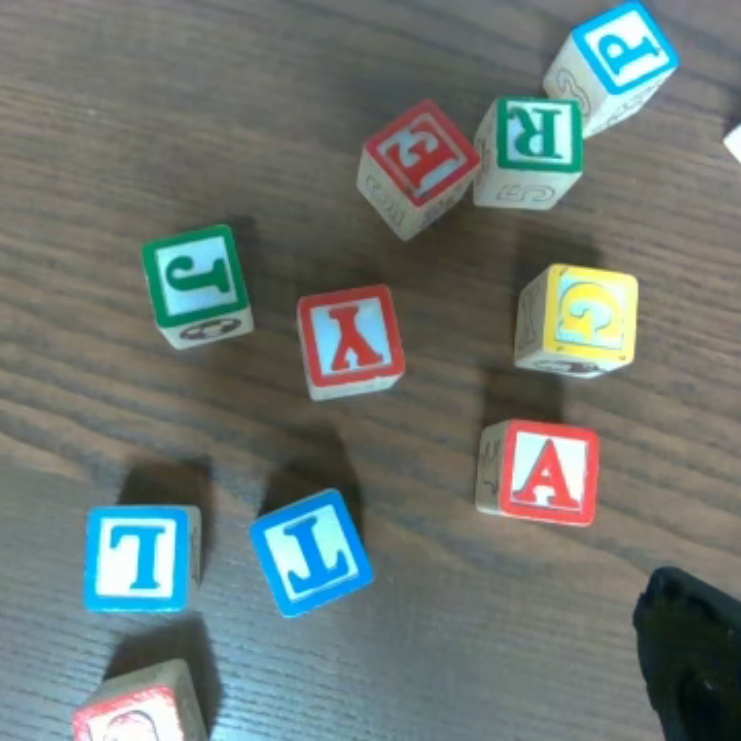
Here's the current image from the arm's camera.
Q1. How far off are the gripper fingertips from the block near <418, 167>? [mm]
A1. roughly 168 millimetres

